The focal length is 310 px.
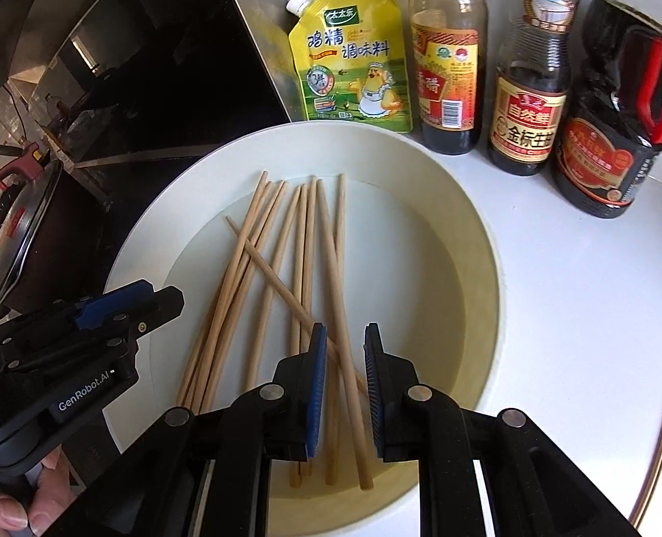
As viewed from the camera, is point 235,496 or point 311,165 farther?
point 311,165

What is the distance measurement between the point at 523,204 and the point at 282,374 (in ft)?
0.828

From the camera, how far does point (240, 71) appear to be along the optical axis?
0.254 m

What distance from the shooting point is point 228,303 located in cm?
22.8

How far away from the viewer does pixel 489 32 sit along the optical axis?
16.5cm

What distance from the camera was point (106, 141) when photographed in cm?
48.6

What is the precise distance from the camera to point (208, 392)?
197 mm

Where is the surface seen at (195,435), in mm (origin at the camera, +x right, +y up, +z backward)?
(-36, -44, -65)

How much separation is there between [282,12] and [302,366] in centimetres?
33.5

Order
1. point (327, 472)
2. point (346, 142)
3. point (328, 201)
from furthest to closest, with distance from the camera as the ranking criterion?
point (328, 201), point (346, 142), point (327, 472)

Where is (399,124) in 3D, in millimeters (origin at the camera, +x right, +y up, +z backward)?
(73, 156, -297)

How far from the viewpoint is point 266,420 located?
7.0 cm

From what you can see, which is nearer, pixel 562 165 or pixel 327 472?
pixel 327 472

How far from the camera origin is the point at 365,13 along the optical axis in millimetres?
218

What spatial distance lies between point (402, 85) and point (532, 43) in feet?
0.485

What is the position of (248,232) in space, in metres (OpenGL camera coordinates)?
(-0.070, 0.031, -0.250)

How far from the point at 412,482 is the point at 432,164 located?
0.177 metres

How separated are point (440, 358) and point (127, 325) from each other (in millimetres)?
173

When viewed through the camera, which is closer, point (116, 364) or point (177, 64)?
point (116, 364)

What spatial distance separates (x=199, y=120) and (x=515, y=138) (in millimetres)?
366

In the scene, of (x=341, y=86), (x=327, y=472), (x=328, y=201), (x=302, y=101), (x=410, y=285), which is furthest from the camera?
(x=302, y=101)

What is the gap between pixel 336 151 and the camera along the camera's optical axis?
237mm

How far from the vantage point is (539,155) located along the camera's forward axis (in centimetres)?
21.3
